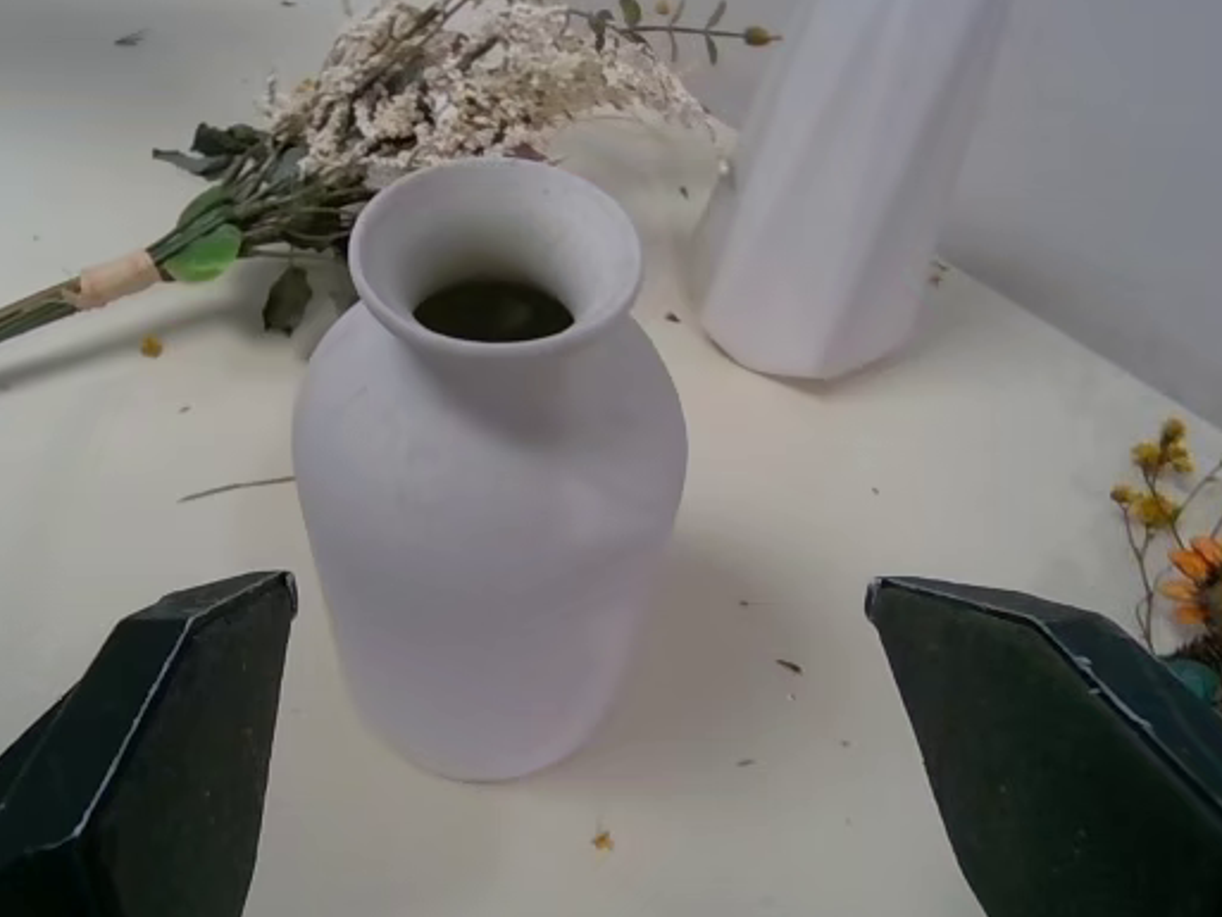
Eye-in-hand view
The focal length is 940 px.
Q1. If the round-bellied white vase at (489,487) and the tall slim white vase at (823,217) were towed in a line straight toward the camera, would the round-bellied white vase at (489,487) be in front?
A1. yes

Q2. With a gradient filter shading the lower part of the frame, which of the round-bellied white vase at (489,487) or the tall slim white vase at (823,217) receives heavier shading?
A2. the round-bellied white vase

Q3. Rotate the picture so its right edge becomes the top. Is the tall slim white vase at (823,217) now above or below the round-bellied white vase at (489,487)?
A3. above

Q4. With focus locked on the round-bellied white vase at (489,487), does the tall slim white vase at (823,217) sit behind the focus or in front of the focus?
A4. behind the focus

Q5. If the image's left-right axis were kept as is, which side of the tall slim white vase at (823,217) would the round-bellied white vase at (489,487) be on: left or right?
A5. left

